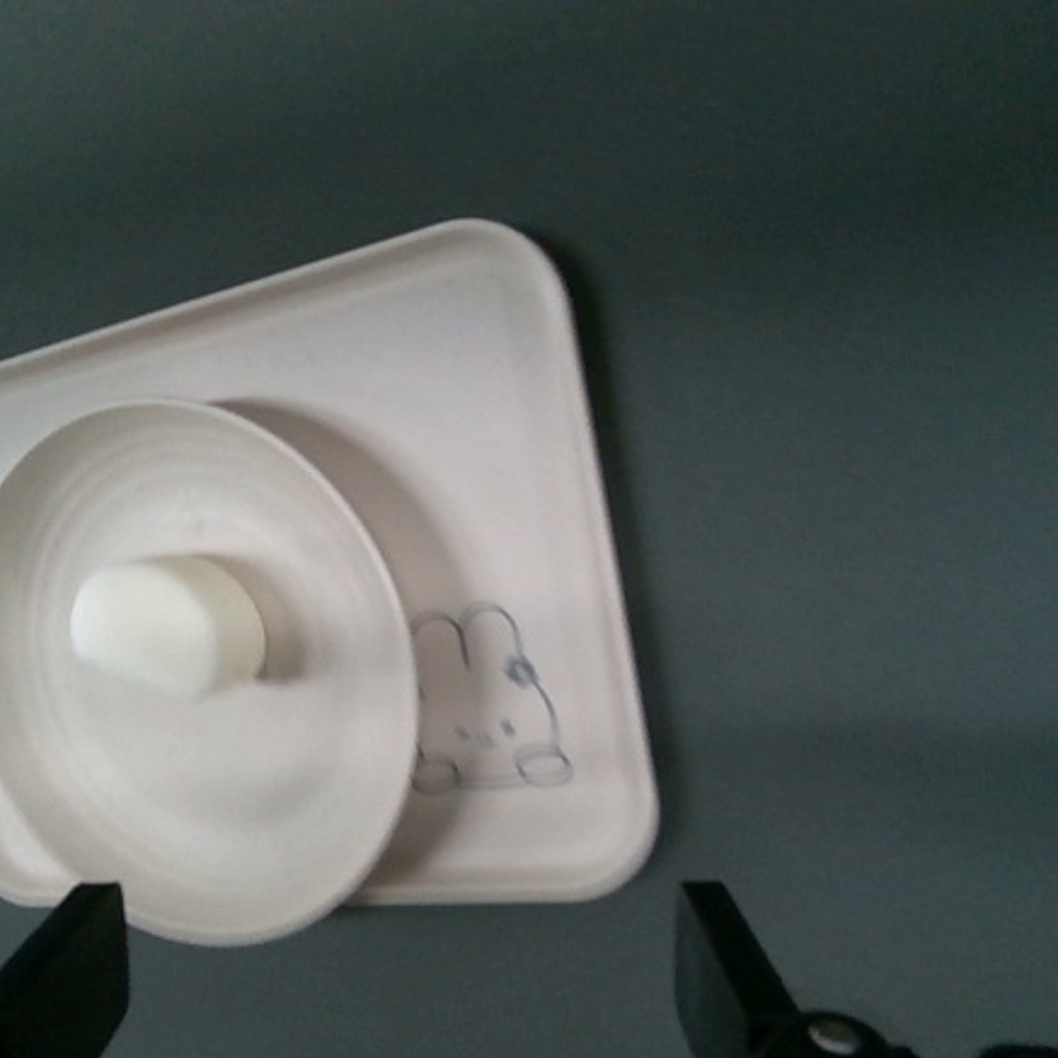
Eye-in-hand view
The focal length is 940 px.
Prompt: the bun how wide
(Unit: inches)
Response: Approximately 2.6 in

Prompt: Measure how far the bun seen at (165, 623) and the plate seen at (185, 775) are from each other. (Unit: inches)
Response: Approximately 3.2 in

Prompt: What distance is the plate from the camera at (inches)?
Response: Approximately 14.3 in

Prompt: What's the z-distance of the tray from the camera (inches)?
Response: Approximately 11.9 in

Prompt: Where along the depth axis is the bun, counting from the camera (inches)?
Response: Approximately 12.3 in

